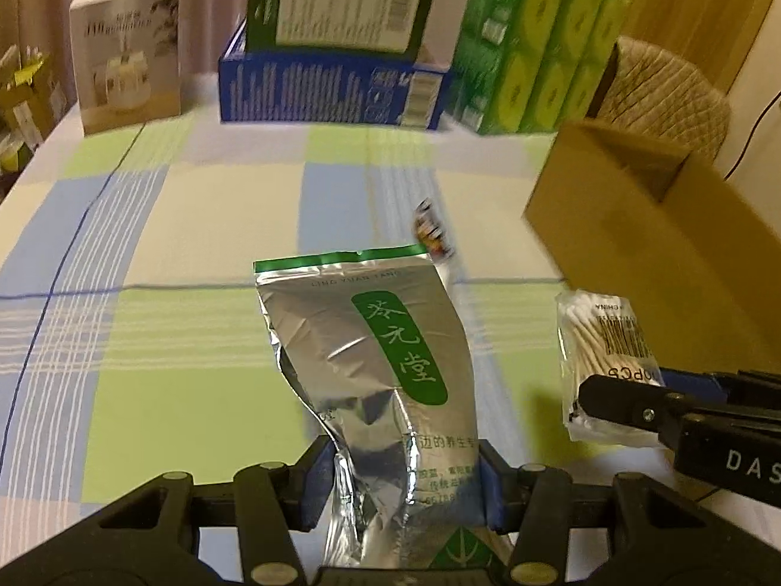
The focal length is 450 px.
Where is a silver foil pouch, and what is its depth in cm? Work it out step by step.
Pixel: (368, 340)
Edges: (321, 424), (473, 389)
Size in pixels = √((473 − 321)² + (424 − 389)²) = 156 px
Physical size ≈ 5.1 cm
Depth = focal length × physical size / size in pixels = 450 × 5.1 / 156 = 14.7 cm
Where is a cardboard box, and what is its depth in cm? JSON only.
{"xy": [335, 87], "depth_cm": 46.6}
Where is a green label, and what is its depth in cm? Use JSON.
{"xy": [385, 313], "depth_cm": 16.1}
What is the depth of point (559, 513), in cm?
8.1
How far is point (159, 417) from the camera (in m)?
0.252
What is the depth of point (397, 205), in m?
0.430
